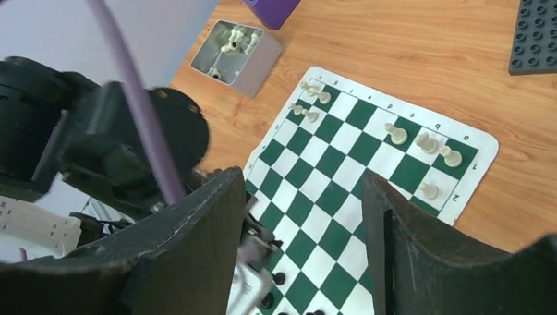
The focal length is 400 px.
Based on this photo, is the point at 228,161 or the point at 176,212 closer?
the point at 176,212

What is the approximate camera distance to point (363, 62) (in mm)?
548

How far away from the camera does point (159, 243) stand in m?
0.084

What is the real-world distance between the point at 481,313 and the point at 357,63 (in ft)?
1.768

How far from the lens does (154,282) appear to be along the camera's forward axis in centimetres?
7.1

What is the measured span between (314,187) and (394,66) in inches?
7.55

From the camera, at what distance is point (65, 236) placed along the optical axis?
63.2 centimetres

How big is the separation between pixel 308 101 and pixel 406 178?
0.724 feet

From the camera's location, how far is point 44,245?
0.595 metres

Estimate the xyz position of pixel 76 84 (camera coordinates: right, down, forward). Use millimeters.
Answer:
(-140, -51, 287)

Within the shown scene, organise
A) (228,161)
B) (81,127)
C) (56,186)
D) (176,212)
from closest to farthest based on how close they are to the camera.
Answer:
(176,212)
(81,127)
(228,161)
(56,186)

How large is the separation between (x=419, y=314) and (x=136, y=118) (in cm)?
19.8

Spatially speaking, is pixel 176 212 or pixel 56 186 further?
pixel 56 186

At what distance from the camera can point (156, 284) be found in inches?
2.84

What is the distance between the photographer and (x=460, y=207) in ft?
1.247

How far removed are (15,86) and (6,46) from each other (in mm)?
669

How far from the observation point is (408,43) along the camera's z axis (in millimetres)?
503

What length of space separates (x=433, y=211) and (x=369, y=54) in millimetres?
253

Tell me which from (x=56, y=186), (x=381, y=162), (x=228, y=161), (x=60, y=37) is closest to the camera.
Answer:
(x=381, y=162)

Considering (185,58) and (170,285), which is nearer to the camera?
(170,285)

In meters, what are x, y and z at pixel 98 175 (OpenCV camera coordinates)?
(-0.113, 0.011, 0.264)

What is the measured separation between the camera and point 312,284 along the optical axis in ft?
1.538

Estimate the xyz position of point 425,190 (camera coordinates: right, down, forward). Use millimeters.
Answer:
(157, 35, 413)
